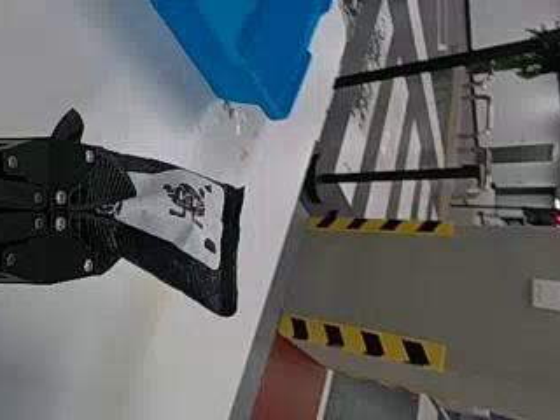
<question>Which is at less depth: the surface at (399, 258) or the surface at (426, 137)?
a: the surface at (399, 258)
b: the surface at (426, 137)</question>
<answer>a</answer>
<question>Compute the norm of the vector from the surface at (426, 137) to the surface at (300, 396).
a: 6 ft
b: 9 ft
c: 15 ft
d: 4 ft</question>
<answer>c</answer>
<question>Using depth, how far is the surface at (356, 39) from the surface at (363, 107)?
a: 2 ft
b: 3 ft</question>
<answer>a</answer>
